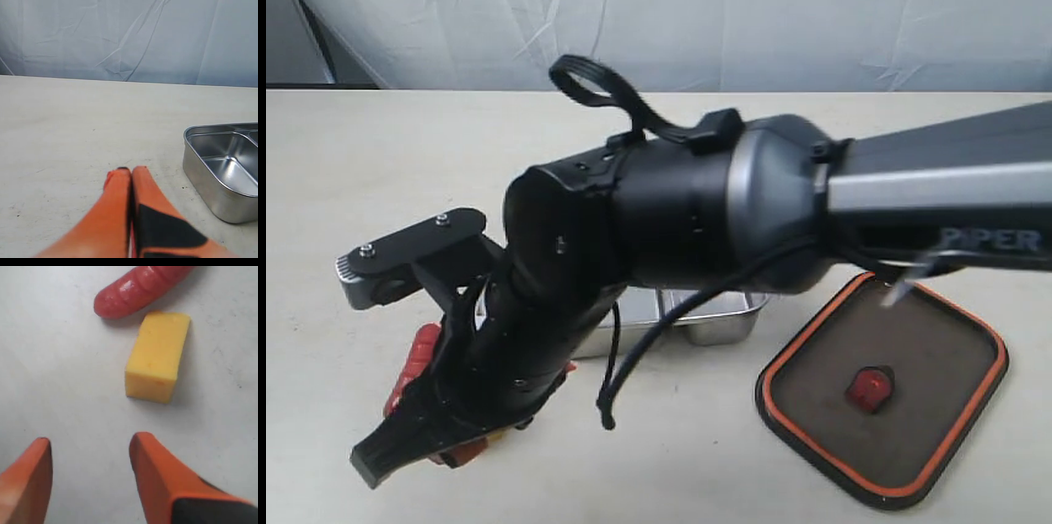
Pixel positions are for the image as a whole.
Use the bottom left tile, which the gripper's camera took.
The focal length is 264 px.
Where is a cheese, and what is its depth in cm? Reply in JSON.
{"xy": [157, 354], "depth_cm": 17.4}
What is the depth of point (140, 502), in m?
0.206
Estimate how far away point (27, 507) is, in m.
0.081
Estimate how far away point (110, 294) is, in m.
0.205
